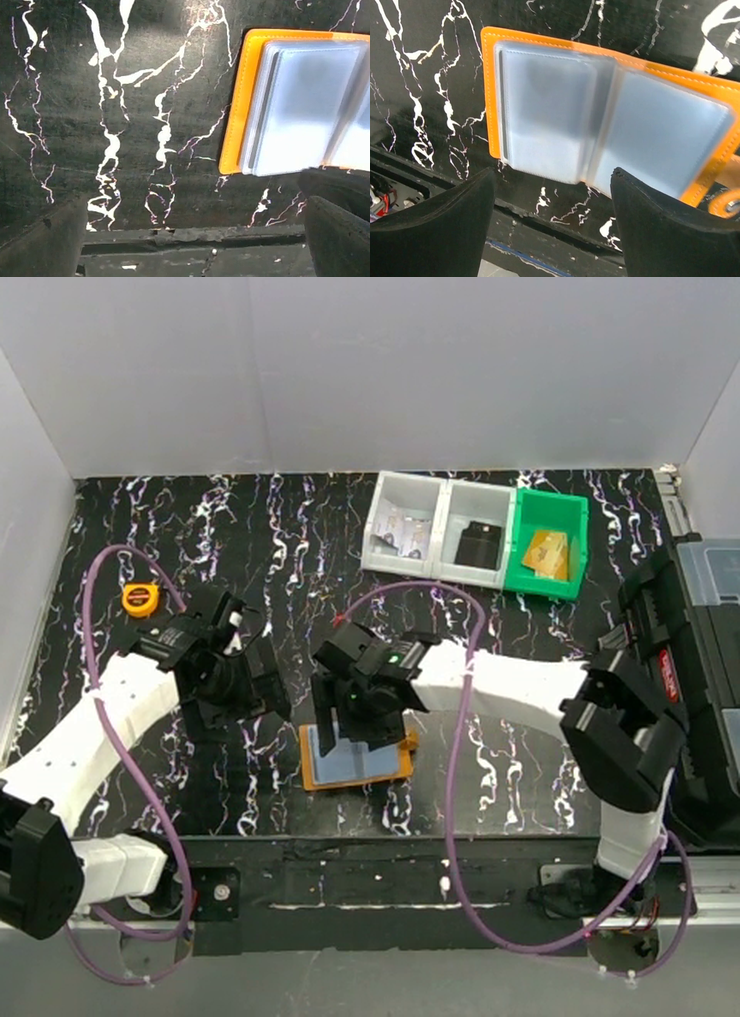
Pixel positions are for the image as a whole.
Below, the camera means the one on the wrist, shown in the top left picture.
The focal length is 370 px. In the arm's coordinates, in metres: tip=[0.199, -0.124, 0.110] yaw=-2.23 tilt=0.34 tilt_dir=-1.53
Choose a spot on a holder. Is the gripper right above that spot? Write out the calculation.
Holder: at (246, 62)
Going straight down, the gripper lands at: (154, 96)
Gap right in the image ≈ 0.056 m
Gap up in the image ≈ 0.016 m
Image right, in the arm's axes = (cos(yaw), sin(yaw)) = (cos(-2.23), sin(-2.23)) = (-0.612, -0.790)
Image up, in the arm's axes = (-sin(yaw), cos(yaw)) = (0.790, -0.612)
Move = gap right × image right + gap up × image up = 0.056 × (-0.612, -0.790) + 0.016 × (0.790, -0.612) = (-0.022, -0.054) m
Goal = tip + move = (0.199, -0.124) + (-0.022, -0.054) = (0.177, -0.178) m
Distance to move = √((-0.022)² + (-0.054)²) = 0.058 m
Lined up (within 0.02 m)? 0.058 ≥ 0.02, so no
